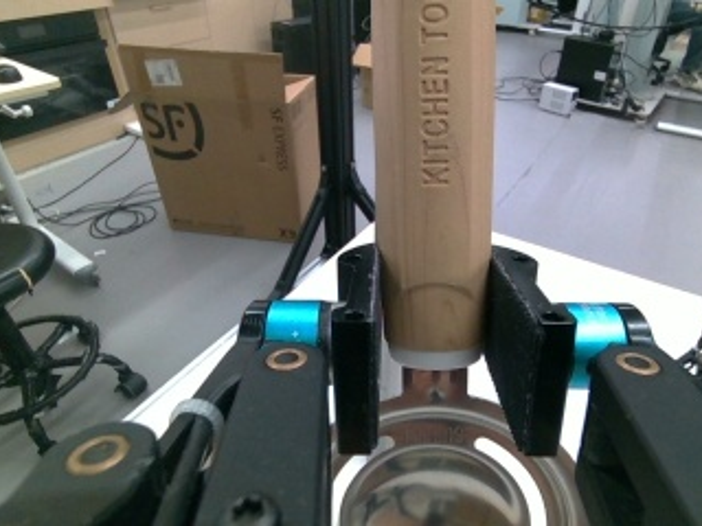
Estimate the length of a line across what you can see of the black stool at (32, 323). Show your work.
Actual size: about 46.7 cm
Edges: (29, 229), (37, 448)
Size in pixels = sqrt((37 - 29)^2 + (448 - 229)^2) = 219 px
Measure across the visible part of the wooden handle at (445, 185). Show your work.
Actual size: about 2.1 cm
Edges: (378, 185), (490, 185)
Size in pixels = 490 - 378 = 112 px
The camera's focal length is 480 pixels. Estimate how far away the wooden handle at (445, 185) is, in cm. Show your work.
Depth = focal length * actual size / size in pixels = 480 * 2.1 / 112 = 9.0 cm
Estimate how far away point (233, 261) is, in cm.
164.5
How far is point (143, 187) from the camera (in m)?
2.06
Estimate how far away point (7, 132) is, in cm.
206.5
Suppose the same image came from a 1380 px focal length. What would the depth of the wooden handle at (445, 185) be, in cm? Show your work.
Depth = focal length * actual size / size in pixels = 1380 * 2.1 / 112 = 25.9 cm
